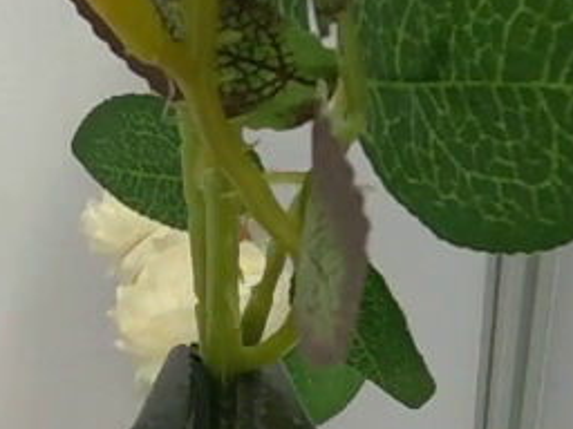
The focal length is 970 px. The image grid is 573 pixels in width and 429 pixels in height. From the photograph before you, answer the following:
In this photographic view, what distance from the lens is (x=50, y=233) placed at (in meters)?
0.509

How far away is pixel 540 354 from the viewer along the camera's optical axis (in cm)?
60.4

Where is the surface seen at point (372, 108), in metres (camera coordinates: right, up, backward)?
(0.009, 0.011, -0.104)

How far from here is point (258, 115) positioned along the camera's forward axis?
4.12 inches

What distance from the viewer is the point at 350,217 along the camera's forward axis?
10.4cm

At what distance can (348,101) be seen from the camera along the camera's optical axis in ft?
0.341

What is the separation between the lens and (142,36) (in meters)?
0.096

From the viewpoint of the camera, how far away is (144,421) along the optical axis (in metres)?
0.110

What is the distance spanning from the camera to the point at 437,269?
592mm

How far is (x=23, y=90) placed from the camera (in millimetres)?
473
